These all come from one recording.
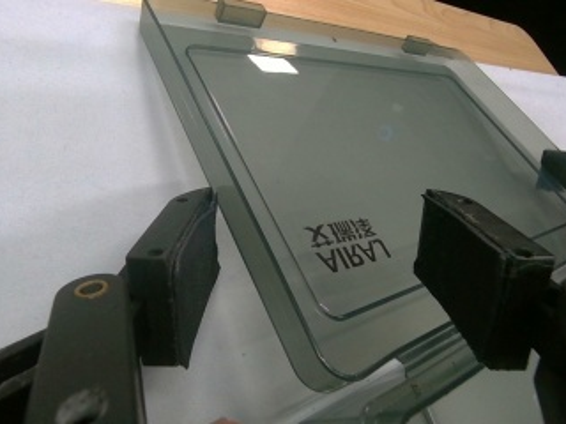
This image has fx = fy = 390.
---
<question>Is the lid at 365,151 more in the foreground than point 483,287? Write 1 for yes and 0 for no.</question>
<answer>0</answer>
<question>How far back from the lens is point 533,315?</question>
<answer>6.3 centimetres</answer>
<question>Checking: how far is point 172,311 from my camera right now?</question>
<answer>6.2 centimetres</answer>
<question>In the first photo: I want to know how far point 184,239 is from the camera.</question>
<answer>6.9 centimetres</answer>
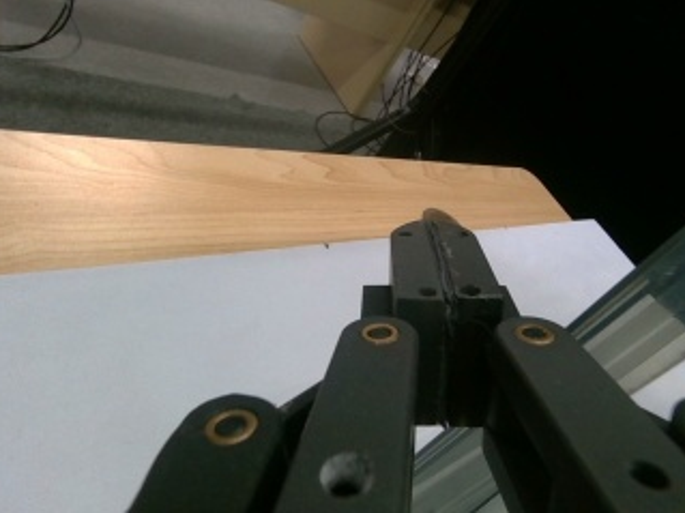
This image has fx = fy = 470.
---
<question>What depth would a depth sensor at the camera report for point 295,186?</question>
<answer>33.4 centimetres</answer>
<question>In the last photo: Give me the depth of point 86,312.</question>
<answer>18.7 centimetres</answer>
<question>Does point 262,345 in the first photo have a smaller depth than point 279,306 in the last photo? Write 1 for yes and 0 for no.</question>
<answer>1</answer>
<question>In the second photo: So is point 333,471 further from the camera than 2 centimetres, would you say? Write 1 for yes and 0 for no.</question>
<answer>1</answer>
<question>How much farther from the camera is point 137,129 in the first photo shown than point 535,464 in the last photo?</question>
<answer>5.2 centimetres</answer>
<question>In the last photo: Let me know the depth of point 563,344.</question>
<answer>6.7 centimetres</answer>
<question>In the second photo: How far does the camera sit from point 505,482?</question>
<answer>6.8 centimetres</answer>
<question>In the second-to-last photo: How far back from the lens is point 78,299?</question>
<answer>5.6 centimetres</answer>
